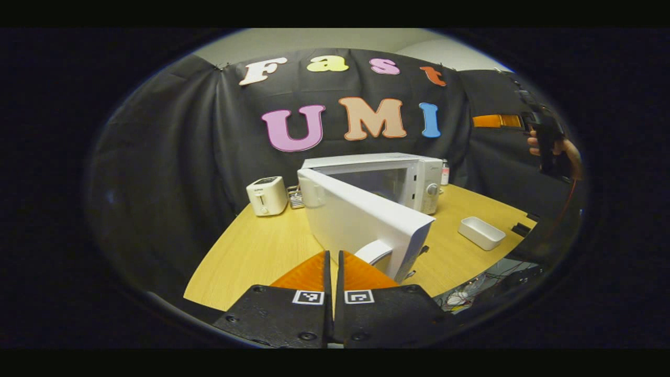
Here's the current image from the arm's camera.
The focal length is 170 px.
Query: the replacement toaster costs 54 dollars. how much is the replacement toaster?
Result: it costs 54 dollars.
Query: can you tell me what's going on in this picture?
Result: a gripper with orange fingers faces a wooden table holding some white kitchen items, with colorful letters on a black curtain behind it.
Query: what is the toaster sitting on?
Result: the wooden table
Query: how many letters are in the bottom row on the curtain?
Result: three
Query: Camera distance of the curved handle near (376,253)? (Unit: mm)
Result: Relative to the camera, the curved handle near (376,253) sits at a depth of 149 millimetres.
Query: Depth estimate for the wooden table near (251,251), please. (Unit: mm)
Result: From the lens, the wooden table near (251,251) is about 388 millimetres away.
